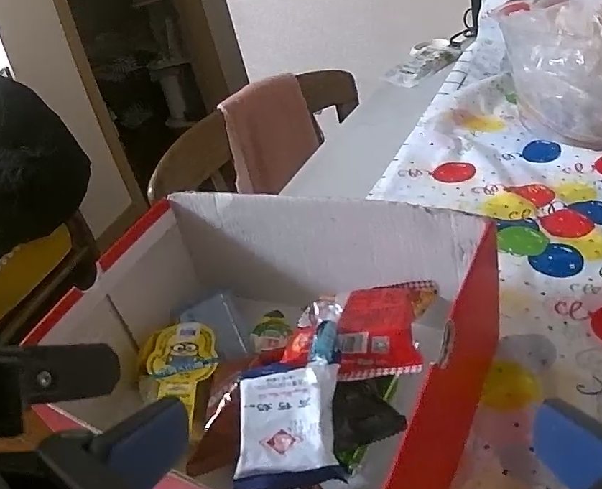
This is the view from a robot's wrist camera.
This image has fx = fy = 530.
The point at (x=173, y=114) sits 128.1 in from the camera.
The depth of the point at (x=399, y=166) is 23.7 in.
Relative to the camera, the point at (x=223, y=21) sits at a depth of 106.7 in.
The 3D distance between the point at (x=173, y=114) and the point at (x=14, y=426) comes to 131.2 in.
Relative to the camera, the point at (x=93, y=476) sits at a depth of 2.8 in.
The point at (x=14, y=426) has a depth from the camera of 4.8 in.
